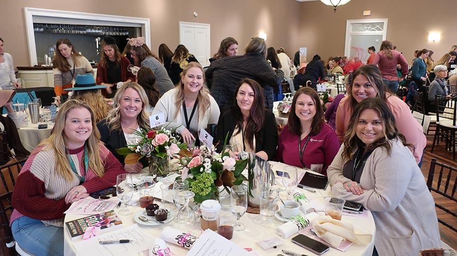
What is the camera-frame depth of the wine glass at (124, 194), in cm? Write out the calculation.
Edge pixels: (123, 173), (127, 215)
True size parallel to the image plane ≈ 22.2 cm
Size in pixels = √((127 − 123)² + (215 − 173)²) = 42 px
Focal length ≈ 330 px
Distance = focal length × true size ÷ size in pixels = 330 × 22.2 ÷ 42 = 174.4 cm
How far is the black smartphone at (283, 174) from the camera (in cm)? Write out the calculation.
Edge pixels: (275, 171), (290, 177)
True size parallel to the image plane ≈ 10.5 cm
Size in pixels = √((290 − 275)² + (177 − 171)²) = 16 px
Distance = focal length × true size ÷ size in pixels = 330 × 10.5 ÷ 16 = 216.6 cm
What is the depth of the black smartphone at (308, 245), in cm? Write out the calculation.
Edge pixels: (294, 236), (326, 251)
True size parallel to the image plane ≈ 15.2 cm
Size in pixels = √((326 − 294)² + (251 − 236)²) = 35 px
Distance = focal length × true size ÷ size in pixels = 330 × 15.2 ÷ 35 = 143.3 cm
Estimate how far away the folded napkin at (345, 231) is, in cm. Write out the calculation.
Edge pixels: (313, 221), (370, 242)
True size parallel to the image plane ≈ 27.1 cm
Size in pixels = √((370 − 313)² + (242 − 221)²) = 61 px
Distance = focal length × true size ÷ size in pixels = 330 × 27.1 ÷ 61 = 146.6 cm
